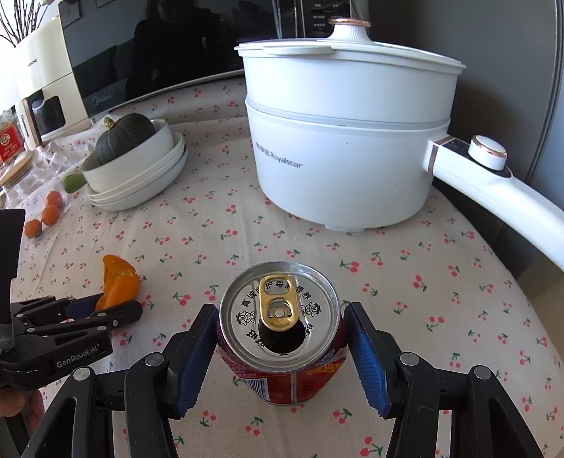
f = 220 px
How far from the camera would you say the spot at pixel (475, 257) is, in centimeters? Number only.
21.2

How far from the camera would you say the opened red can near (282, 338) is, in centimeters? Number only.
9.5

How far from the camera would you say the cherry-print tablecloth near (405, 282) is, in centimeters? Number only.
20.4

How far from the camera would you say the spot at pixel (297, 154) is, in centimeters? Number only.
20.6

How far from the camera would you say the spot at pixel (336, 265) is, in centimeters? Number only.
22.5

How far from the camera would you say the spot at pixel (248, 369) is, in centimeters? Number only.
9.4

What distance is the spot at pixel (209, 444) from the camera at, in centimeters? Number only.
12.1

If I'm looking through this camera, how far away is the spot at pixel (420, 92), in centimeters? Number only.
14.8

